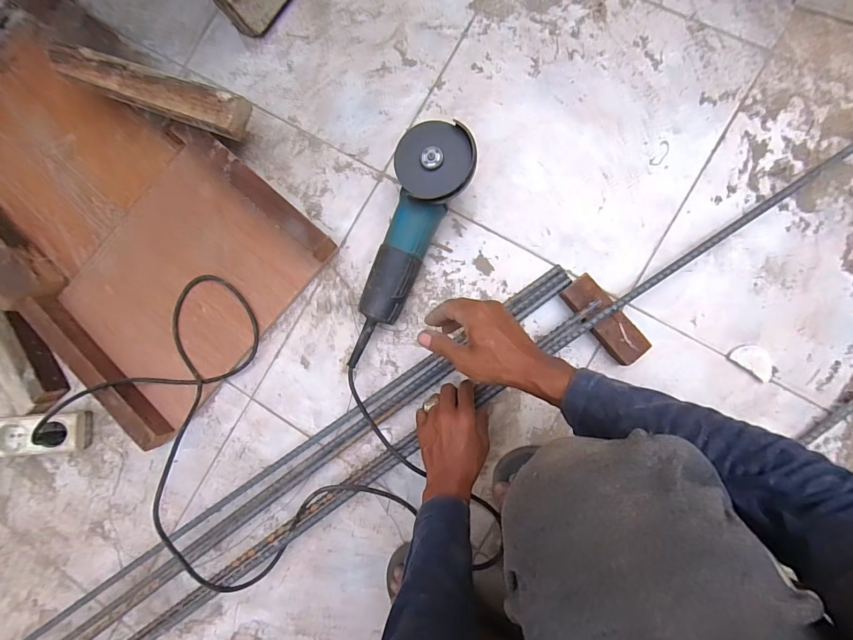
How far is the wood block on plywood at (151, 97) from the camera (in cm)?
58.6
